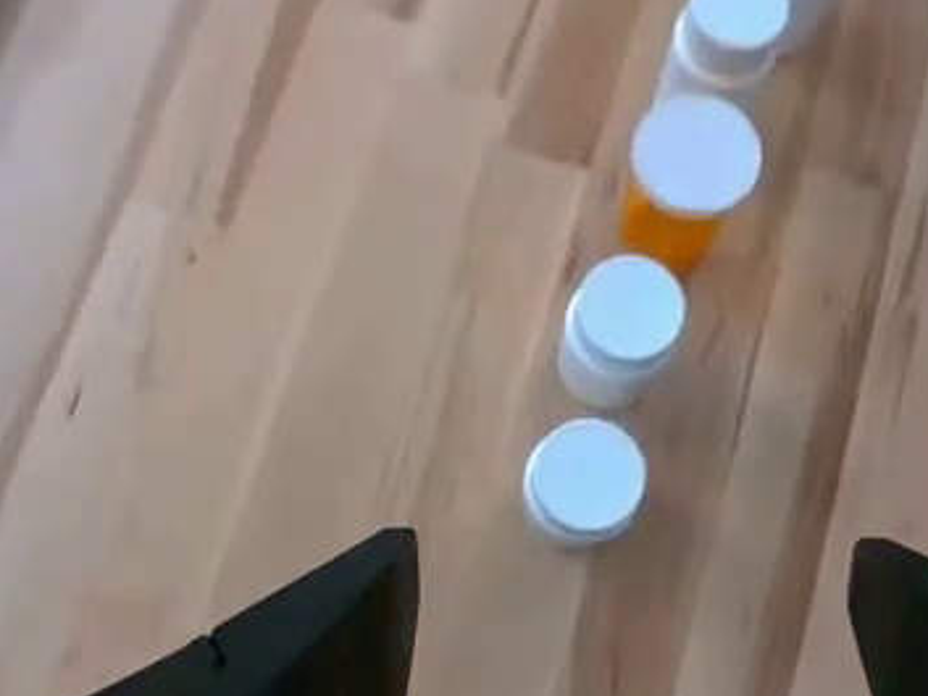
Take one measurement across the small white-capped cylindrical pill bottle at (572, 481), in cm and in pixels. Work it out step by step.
True size ≈ 3.8 cm
Endpoints: (524, 481), (645, 481)
Apparent size = 645 − 524 = 121 px
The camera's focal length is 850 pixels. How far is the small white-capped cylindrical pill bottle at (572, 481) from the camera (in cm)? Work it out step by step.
Depth = focal length × true size ÷ apparent size = 850 × 3.8 ÷ 121 = 26.7 cm
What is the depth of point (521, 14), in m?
0.373
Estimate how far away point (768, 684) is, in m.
0.329
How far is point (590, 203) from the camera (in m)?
0.359
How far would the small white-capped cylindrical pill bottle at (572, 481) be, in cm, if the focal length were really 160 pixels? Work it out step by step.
Depth = focal length × true size ÷ apparent size = 160 × 3.8 ÷ 121 = 5.0 cm
